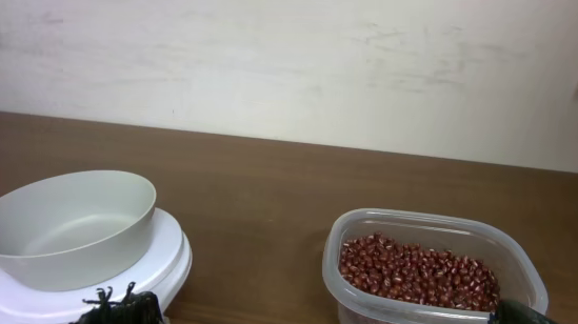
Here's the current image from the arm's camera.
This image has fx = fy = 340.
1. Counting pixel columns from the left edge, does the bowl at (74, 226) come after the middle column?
No
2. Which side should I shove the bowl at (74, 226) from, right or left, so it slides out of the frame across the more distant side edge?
Left
